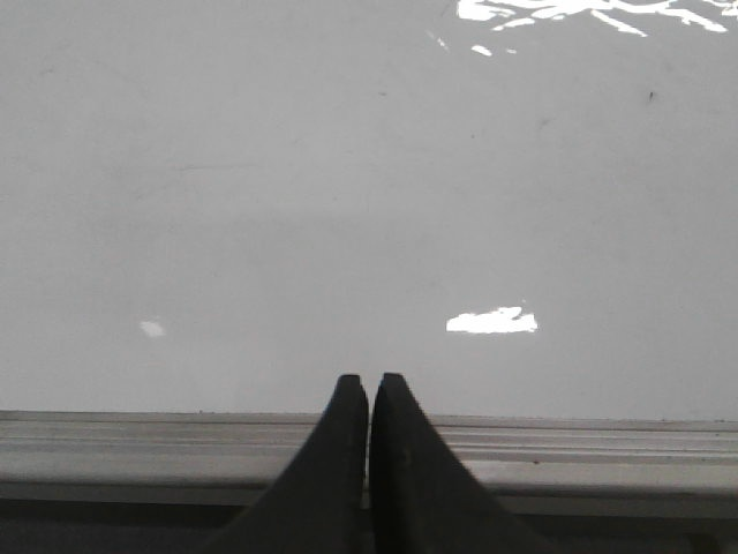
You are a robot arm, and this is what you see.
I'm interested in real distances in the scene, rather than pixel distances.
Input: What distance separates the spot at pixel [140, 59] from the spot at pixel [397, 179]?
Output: 8.9 cm.
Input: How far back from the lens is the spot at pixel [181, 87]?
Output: 17.7 cm.
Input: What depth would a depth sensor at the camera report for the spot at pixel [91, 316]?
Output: 17.0 cm.
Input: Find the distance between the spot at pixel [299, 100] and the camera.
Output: 17.3 cm.
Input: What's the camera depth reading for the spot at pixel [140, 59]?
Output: 17.9 cm.
